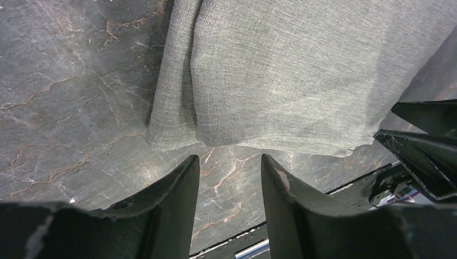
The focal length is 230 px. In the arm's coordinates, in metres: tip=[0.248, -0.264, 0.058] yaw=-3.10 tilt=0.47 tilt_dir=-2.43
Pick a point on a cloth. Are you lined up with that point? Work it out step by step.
Cloth: pixel (288, 73)
Spot straight below the gripper: (215, 136)
Gap right in the picture ≈ 0.069 m
Gap up in the picture ≈ 0.032 m
Picture right, in the arm's axes = (cos(yaw), sin(yaw)) = (cos(-3.10), sin(-3.10)) = (-0.999, -0.042)
Picture up, in the arm's axes = (-sin(yaw), cos(yaw)) = (0.042, -0.999)
Move = gap right · picture right + gap up · picture up = 0.069 · (-0.999, -0.042) + 0.032 · (0.042, -0.999) = (-0.068, -0.035) m
Target = tip + move = (0.248, -0.264) + (-0.068, -0.035) = (0.180, -0.299) m
Distance to move = √((-0.068)² + (-0.035)²) = 0.076 m
Lined up (within 0.02 m)? 0.076 ≥ 0.02, so no
